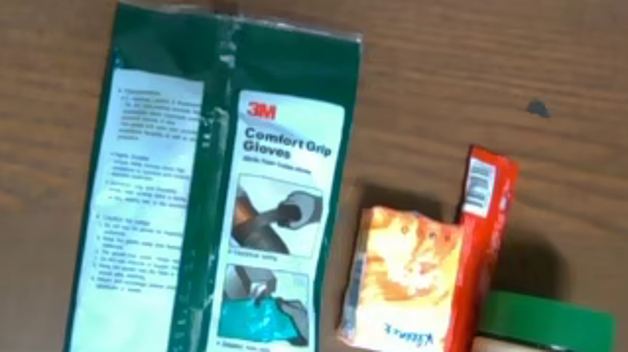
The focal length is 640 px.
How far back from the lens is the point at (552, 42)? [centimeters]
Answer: 41.6 centimeters
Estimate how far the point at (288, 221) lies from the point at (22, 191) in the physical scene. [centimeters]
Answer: 14.1 centimeters
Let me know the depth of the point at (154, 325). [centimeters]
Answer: 32.0 centimeters
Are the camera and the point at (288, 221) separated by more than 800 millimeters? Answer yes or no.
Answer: No
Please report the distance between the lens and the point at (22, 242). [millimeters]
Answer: 320 millimeters
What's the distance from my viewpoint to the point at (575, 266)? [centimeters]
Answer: 39.9 centimeters
